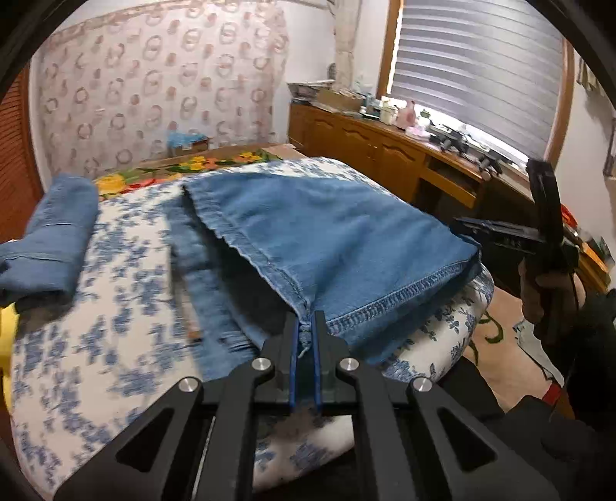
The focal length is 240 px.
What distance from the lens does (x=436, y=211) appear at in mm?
1456

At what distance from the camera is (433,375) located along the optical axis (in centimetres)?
18.7

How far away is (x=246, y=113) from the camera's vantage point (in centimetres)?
182.3

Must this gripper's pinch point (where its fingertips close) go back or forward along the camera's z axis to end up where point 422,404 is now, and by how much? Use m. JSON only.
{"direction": "back", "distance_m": 0.076}

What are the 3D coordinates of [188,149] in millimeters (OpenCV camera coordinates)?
(-926, -833, 1567)

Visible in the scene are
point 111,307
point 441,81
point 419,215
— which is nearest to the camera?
point 111,307

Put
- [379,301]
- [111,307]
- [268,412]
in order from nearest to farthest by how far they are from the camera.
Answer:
[268,412] < [379,301] < [111,307]

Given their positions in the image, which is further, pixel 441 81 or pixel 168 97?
pixel 168 97

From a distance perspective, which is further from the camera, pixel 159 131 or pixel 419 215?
pixel 159 131

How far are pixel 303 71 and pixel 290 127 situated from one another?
632mm

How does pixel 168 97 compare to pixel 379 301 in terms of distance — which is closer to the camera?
pixel 379 301

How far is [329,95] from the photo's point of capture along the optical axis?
161.9 cm

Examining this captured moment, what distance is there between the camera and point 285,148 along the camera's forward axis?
4.789 ft

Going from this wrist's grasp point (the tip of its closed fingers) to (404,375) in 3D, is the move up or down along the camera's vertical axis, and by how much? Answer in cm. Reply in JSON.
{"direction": "down", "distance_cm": 7.3}

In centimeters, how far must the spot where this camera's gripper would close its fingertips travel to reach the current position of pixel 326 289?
3.6

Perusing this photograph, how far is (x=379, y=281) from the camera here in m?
0.178

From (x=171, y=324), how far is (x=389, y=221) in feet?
0.841

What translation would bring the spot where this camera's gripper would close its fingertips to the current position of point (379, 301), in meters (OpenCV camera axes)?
(0.052, -0.002, 0.030)

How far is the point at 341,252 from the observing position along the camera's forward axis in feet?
0.645

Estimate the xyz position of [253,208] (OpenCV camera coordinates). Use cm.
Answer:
(-4.9, -4.3, 21.4)

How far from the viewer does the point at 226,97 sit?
5.366ft

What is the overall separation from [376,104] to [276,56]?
1.022m

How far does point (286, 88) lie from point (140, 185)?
170.4cm

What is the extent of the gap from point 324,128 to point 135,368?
2.000 metres

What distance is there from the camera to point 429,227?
0.266m

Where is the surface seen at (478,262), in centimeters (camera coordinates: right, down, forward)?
(22.7, 0.9, 25.1)

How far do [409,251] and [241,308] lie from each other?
6.50 inches
